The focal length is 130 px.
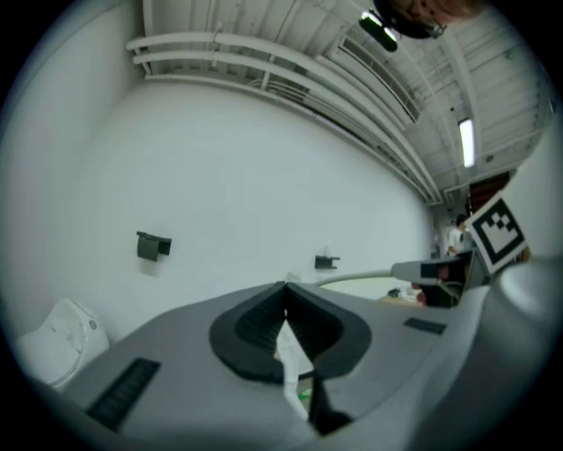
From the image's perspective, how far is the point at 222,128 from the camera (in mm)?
841

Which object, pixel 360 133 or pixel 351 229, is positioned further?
pixel 360 133

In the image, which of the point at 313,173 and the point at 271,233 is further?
the point at 313,173

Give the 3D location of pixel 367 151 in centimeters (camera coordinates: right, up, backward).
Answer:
(123.4, 105.1, -159.9)

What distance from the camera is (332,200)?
3.645 feet

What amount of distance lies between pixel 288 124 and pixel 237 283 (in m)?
1.39

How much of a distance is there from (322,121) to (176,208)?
1.64 m

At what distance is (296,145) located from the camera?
1078 millimetres

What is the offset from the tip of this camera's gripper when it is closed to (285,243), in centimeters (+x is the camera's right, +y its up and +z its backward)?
(1.1, -8.3, -76.0)

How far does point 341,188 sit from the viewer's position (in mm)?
1187

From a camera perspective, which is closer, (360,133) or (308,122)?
(308,122)

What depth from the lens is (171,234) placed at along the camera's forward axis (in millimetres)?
622

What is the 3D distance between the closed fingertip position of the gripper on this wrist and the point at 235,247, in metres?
0.70

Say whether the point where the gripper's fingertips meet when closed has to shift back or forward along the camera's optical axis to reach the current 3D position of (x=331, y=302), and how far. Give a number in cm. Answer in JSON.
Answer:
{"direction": "back", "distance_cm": 3.7}

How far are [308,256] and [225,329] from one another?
908 mm

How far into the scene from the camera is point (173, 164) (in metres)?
0.68

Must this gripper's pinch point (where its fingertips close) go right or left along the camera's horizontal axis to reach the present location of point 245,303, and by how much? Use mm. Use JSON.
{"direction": "left", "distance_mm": 31}

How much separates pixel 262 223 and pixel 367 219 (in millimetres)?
1100

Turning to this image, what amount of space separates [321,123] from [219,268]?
1.75 metres

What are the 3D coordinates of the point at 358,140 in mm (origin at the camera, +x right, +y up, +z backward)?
(1001, 1092, -1443)

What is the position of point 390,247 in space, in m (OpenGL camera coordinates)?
(1.321, -0.297, -1.353)

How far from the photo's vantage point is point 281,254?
0.84 m

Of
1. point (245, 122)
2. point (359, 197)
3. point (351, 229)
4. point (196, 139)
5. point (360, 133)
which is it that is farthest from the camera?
point (360, 133)

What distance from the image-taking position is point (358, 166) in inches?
54.98

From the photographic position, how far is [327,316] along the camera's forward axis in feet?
0.21

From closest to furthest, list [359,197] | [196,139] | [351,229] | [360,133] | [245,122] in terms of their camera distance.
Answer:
[196,139], [245,122], [351,229], [359,197], [360,133]

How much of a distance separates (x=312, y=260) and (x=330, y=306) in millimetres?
900
